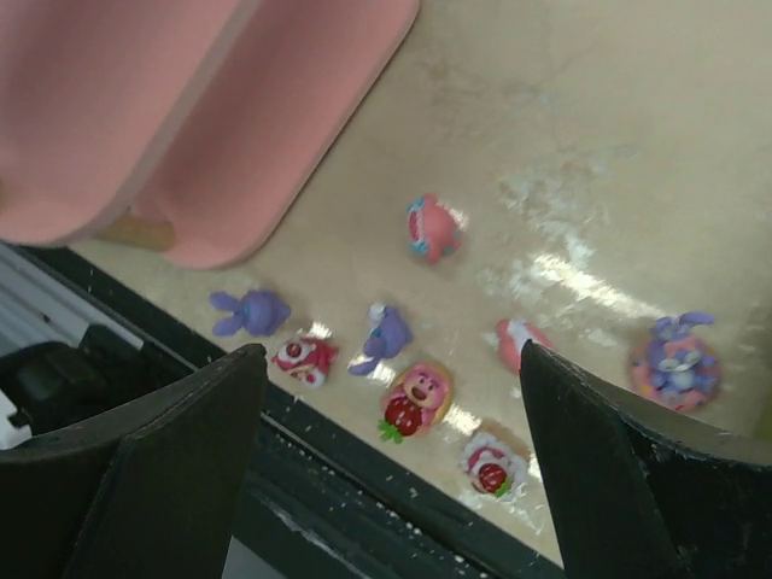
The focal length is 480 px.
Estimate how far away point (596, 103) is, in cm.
40.3
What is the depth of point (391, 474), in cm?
43.1
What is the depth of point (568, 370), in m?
0.116
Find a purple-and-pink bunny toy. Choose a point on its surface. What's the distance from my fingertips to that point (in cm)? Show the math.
Where the fingertips would meet: pixel (391, 354), depth: about 14.9 cm
Purple-and-pink bunny toy: pixel (679, 361), depth: about 33.4 cm
Ahead = object depth - fingertip depth = 33.4 - 14.9 = 18.5 cm
Right of the fingertips: about 20.3 cm
Down from the fingertips: about 2.8 cm
Total distance = sqrt(ahead^2 + right^2 + down^2) = sqrt(18.5^2 + 20.3^2 + 2.8^2) = 27.6 cm
